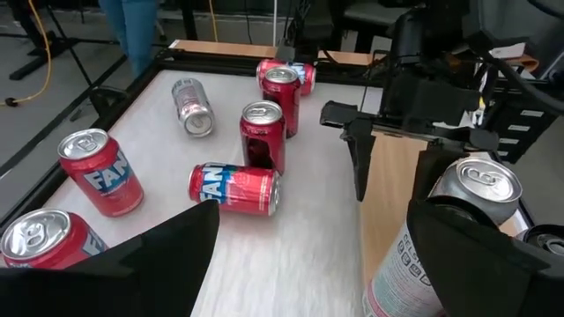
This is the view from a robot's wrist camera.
1. Pushing it away from the image centre, which direction does the silver can located at column 195, row 111 go: right or left?
left
2. To get the red can located at column 243, row 187 farther from the gripper, should someone slide it left or right in the camera image?
left
